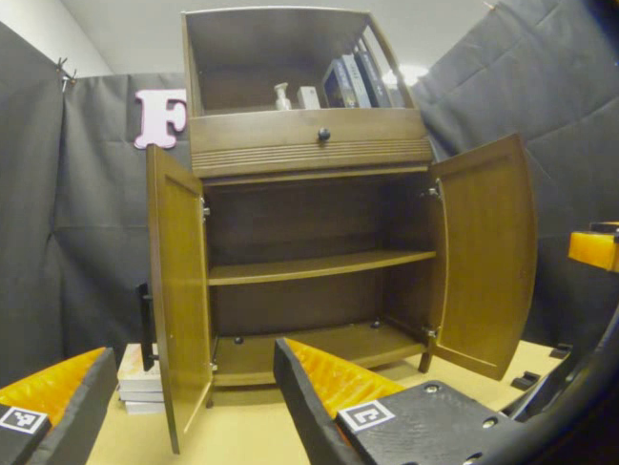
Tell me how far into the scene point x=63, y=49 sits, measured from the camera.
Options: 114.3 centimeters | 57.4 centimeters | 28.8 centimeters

114.3 centimeters

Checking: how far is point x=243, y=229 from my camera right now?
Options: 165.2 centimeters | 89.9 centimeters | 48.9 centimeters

89.9 centimeters

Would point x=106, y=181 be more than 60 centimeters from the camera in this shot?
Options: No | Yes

Yes

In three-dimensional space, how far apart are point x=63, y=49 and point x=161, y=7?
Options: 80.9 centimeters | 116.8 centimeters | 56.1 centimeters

80.9 centimeters

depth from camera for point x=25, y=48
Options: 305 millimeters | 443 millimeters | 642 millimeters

642 millimeters

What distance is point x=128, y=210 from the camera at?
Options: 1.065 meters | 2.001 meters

1.065 meters

